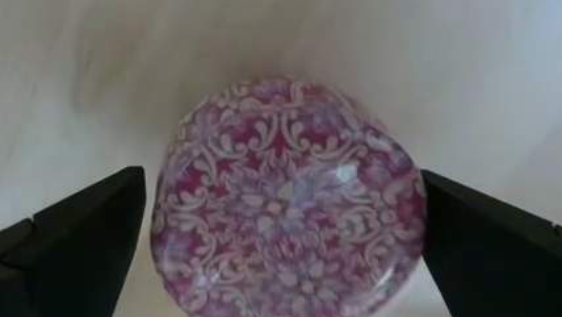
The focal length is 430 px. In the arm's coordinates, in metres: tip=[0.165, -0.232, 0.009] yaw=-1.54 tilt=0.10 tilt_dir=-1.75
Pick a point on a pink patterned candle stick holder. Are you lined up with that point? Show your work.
Pink patterned candle stick holder: pixel (286, 205)
Spot straight below the gripper: (274, 186)
Gap right in the picture ≈ -0.002 m
Gap up in the picture ≈ 0.008 m (measured in the arm's xy plane; from this camera angle, the point appears below the landing spot)
Picture right, in the arm's axes = (cos(yaw), sin(yaw)) = (cos(-1.54), sin(-1.54)) = (0.031, -1.000)
Picture up, in the arm's axes = (-sin(yaw), cos(yaw)) = (1.000, 0.031)
Move = gap right × picture right + gap up × picture up = -0.002 × (0.031, -1.000) + 0.008 × (1.000, 0.031) = (0.008, 0.002) m
Goal = tip + move = (0.165, -0.232) + (0.008, 0.002) = (0.173, -0.230) m
Distance to move = √(0.008² + 0.002²) = 0.008 m
Lined up (within 0.02 m)? 0.008 < 0.02, so yes
